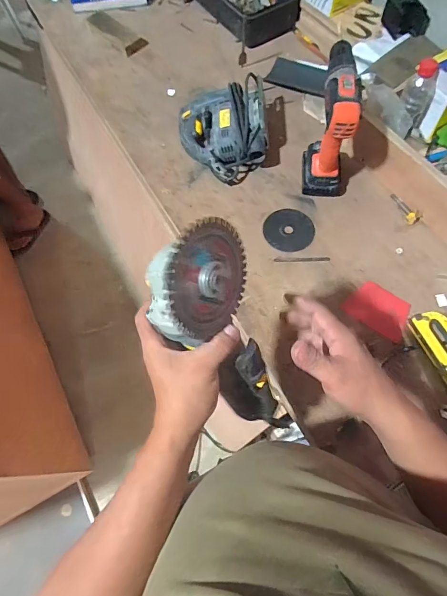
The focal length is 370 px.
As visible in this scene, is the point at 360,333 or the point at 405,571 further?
the point at 360,333

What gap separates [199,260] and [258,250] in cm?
43.9

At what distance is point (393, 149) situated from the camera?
70.7 cm

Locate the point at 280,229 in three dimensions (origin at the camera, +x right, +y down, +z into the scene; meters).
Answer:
(0.114, -0.136, 0.736)

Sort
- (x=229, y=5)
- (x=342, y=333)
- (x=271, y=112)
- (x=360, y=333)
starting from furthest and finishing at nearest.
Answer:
(x=229, y=5), (x=271, y=112), (x=360, y=333), (x=342, y=333)

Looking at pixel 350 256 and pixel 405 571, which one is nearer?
pixel 405 571

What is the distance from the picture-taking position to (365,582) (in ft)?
0.707

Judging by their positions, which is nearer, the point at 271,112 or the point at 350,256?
the point at 350,256

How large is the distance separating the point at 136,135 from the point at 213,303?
2.293 feet

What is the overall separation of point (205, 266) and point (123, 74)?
0.882 meters

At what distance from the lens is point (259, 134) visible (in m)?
0.758

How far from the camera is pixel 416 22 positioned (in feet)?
2.818

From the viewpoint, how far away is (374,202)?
762mm

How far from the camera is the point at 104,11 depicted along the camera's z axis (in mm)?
1031

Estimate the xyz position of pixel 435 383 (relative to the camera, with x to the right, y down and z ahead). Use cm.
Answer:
(34.7, 13.9, 60.6)

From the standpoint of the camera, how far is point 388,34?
0.853 meters

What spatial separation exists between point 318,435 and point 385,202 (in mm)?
481

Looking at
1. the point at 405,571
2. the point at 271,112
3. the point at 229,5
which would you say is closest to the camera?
the point at 405,571

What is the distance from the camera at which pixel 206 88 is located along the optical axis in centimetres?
93.4

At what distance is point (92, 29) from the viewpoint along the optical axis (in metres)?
1.013

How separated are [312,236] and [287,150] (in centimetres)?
24.1

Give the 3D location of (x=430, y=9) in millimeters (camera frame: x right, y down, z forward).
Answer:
(459, -640, 822)

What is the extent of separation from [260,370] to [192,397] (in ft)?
0.297
